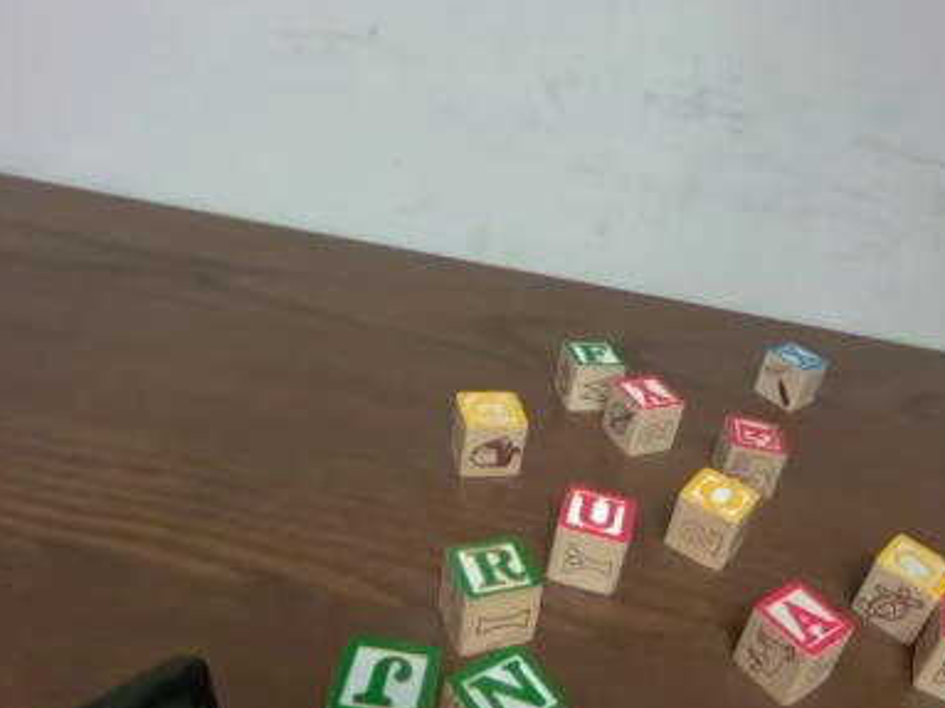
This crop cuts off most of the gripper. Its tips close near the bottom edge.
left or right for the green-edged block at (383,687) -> left
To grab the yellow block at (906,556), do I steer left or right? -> right
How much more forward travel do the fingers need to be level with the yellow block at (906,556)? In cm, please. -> 22.1
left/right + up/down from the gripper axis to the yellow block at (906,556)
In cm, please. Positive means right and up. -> [14.0, -13.7]
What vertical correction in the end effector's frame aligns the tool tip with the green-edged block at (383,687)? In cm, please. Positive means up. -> -11.1
